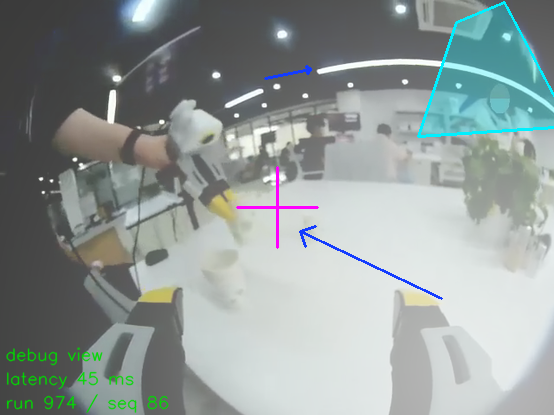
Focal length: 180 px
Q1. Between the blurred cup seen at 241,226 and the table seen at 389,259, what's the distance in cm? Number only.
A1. 34.4

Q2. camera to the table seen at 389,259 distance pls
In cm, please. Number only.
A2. 38.0

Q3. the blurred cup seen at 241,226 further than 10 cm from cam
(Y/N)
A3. Y

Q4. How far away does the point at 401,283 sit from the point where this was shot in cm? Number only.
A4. 30.3

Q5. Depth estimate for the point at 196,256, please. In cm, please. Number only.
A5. 52.2

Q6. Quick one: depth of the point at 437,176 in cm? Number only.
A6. 198.9

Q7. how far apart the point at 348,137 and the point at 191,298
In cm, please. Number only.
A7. 328.3

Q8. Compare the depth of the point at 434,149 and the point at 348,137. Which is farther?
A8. point at 434,149

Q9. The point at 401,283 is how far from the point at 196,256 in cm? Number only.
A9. 56.3

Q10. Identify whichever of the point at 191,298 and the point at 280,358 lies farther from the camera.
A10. point at 191,298

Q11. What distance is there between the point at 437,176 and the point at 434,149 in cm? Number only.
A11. 244.6

